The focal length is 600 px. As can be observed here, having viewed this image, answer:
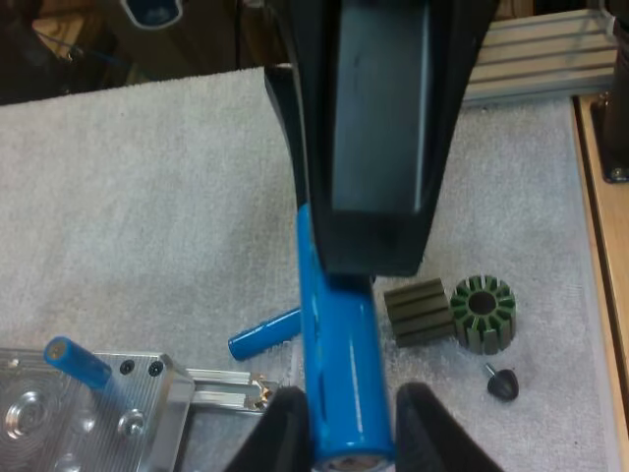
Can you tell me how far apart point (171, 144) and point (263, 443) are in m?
0.545

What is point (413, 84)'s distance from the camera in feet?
0.432

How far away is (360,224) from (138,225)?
0.446 metres

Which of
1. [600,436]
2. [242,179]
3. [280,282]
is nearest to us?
[600,436]

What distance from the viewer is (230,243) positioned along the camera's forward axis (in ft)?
1.662

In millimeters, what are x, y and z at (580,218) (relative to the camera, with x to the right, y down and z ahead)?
(184, -20, 436)

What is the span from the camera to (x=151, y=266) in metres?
0.516

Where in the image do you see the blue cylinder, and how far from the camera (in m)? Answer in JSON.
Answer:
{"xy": [344, 383], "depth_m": 0.103}

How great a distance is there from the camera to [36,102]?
683 millimetres

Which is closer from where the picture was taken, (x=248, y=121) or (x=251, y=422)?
(x=251, y=422)

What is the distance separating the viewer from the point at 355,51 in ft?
0.431

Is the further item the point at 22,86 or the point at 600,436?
the point at 22,86

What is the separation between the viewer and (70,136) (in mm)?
634

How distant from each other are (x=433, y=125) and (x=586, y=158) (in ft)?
1.234

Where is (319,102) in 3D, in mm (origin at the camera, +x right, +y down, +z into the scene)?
(-2, -33, 136)

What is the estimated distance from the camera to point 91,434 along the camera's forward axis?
384mm

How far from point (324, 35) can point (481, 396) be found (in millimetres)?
310

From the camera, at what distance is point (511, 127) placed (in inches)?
19.41
